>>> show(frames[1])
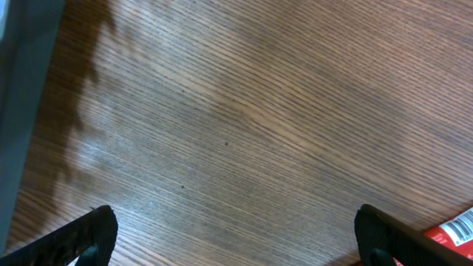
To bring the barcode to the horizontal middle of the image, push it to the left.
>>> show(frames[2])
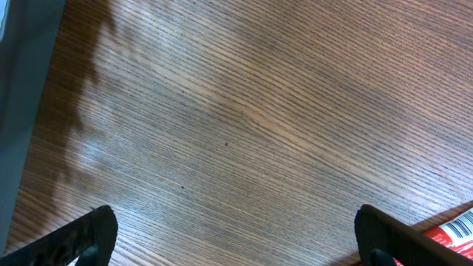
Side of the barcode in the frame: right.
